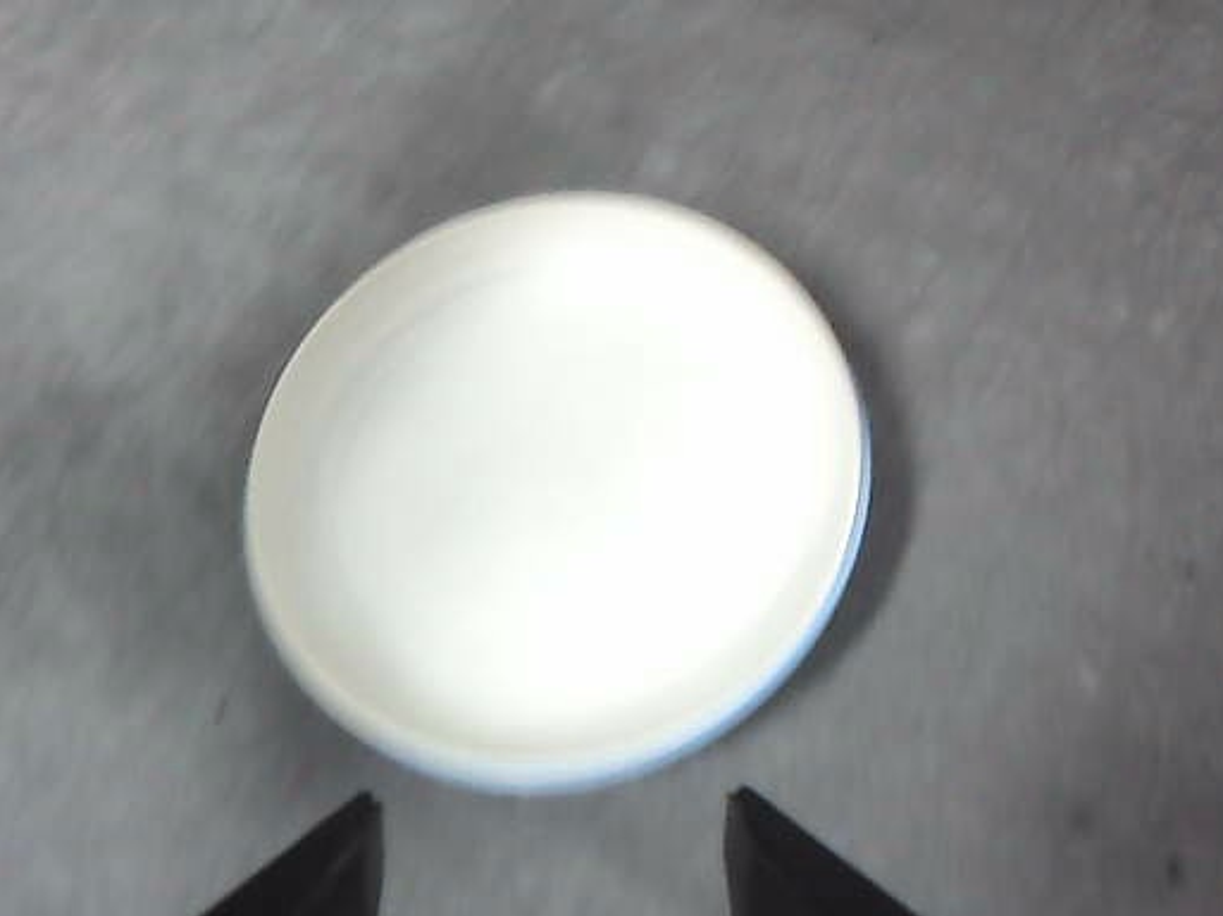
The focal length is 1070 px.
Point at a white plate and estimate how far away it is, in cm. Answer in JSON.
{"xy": [559, 475], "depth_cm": 37.1}
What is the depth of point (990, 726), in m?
0.31
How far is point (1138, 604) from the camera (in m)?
0.30
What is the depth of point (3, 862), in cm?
39.1
